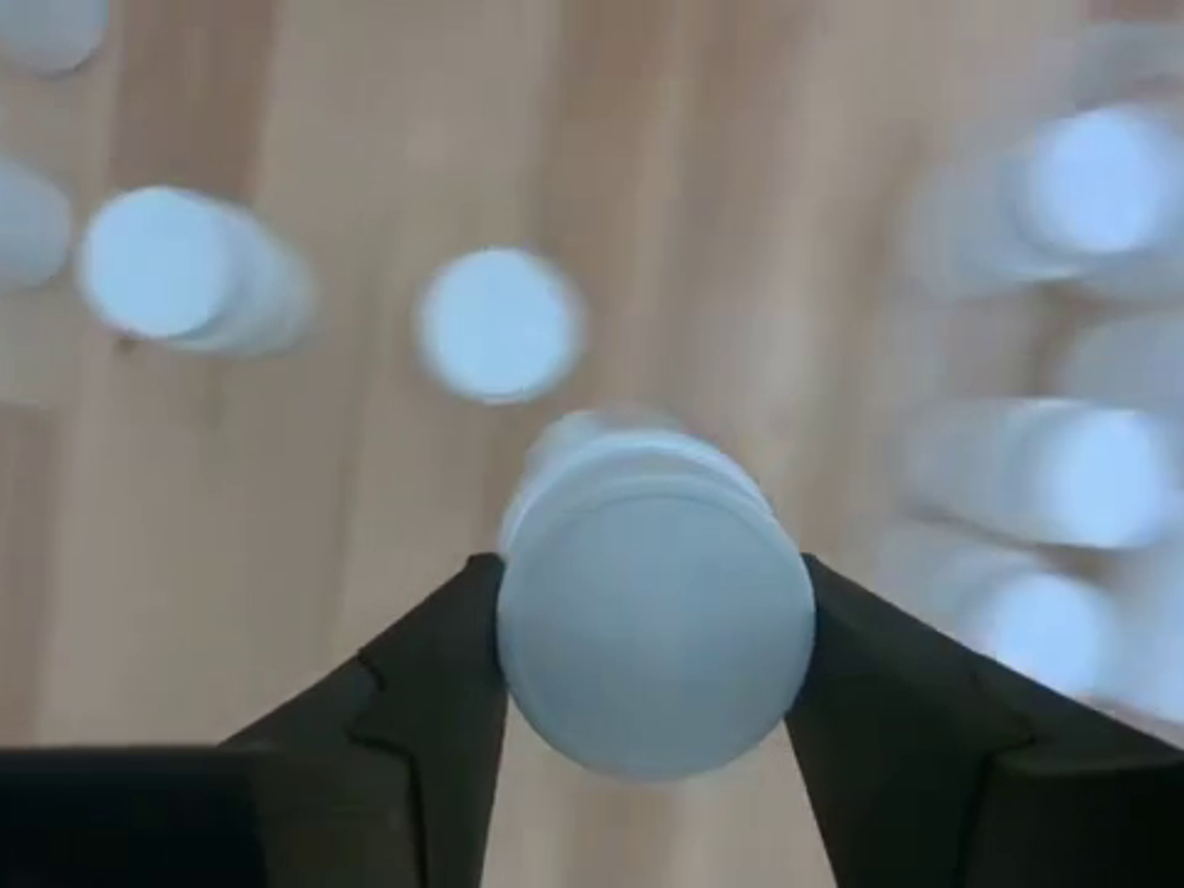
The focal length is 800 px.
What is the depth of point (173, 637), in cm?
26.5
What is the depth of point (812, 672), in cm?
8.9
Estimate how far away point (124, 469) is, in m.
0.261
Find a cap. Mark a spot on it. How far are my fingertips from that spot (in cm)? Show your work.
Where the fingertips would meet: pixel (643, 586), depth ≈ 10.9 cm
Cap: pixel (499, 309), depth ≈ 19.4 cm
Ahead = object depth - fingertip depth = 19.4 - 10.9 = 8.5 cm
Right of the fingertips ≈ -2.6 cm
Down from the fingertips ≈ -5.2 cm
Distance = sqrt(ahead^2 + right^2 + down^2) = sqrt(8.5^2 + (-2.6)^2 + (-5.2)^2) = 10.3 cm
